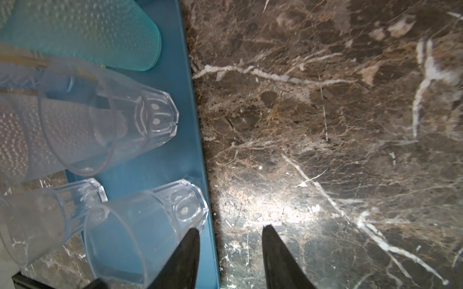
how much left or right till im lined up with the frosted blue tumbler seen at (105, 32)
Looks like 10.0 cm left.
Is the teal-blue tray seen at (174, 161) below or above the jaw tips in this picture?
In the picture, the teal-blue tray seen at (174, 161) is above the jaw tips.
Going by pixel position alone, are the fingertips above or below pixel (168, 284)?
The fingertips appear above pixel (168, 284) in the picture.
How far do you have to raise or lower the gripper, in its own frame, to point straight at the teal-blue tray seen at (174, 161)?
Go 2.8 cm down.
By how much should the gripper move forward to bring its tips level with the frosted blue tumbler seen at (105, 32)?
Roughly 9.4 cm ahead of the tips.
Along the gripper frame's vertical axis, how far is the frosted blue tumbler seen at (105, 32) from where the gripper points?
Go 10.3 cm up.
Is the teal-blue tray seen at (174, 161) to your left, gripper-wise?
Yes.
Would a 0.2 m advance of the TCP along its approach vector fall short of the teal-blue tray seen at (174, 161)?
No.
